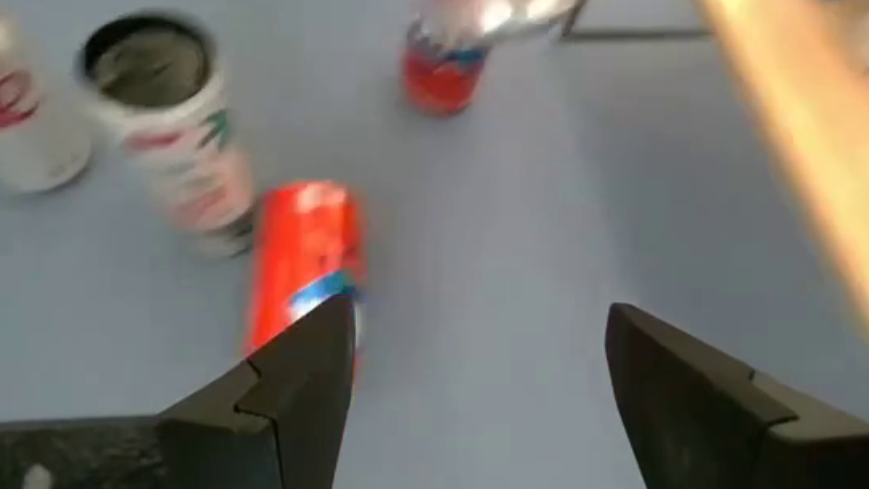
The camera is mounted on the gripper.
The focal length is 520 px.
### For the gripper to distance itself from the Diet Coke can at (12, 124), does it need to move left or right?
Right.

### In the wrist camera's frame, what's the left/right, up/down and forward/back translation from the Diet Coke can at (12, 124) to the red soda can at (441, 68)? Round it.
24 centimetres to the right, then 6 centimetres up, then 9 centimetres forward.

